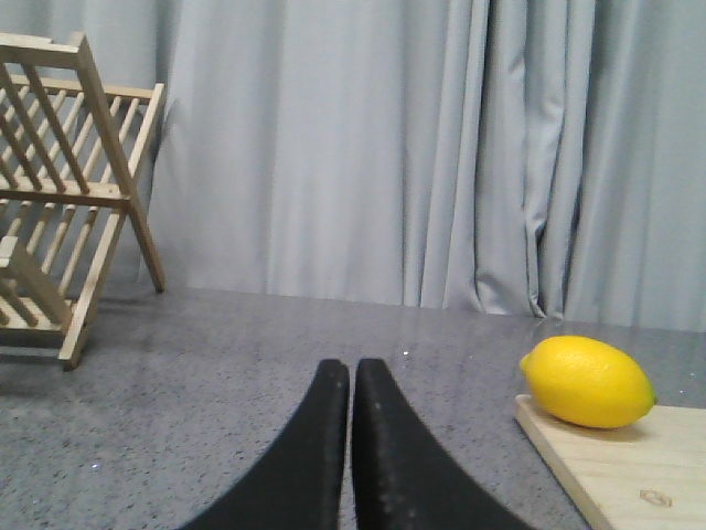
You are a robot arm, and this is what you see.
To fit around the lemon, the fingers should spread sixty-one millimetres.
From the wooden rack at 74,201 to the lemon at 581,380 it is four hundred ninety-four millimetres.
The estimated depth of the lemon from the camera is three hundred eighty-one millimetres.
